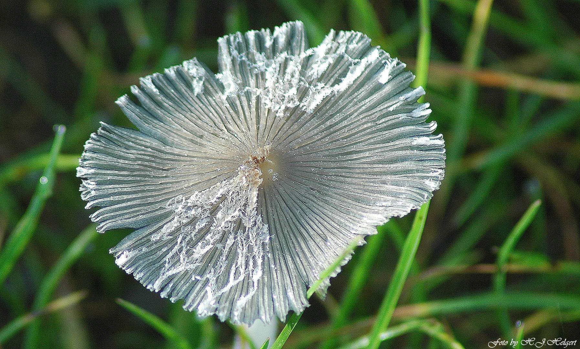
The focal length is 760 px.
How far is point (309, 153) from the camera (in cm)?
6.6
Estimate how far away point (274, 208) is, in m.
0.067
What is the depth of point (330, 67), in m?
0.065
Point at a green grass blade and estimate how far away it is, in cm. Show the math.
Pixel: (398, 276)
Endpoints: (372, 348), (427, 201)
Apparent span = √((427 − 372)² + (348 − 201)²) = 157 px
Actual span ≈ 1.5 cm
Depth = focal length × actual span / apparent span = 760 × 1.5 / 157 = 7.3 cm
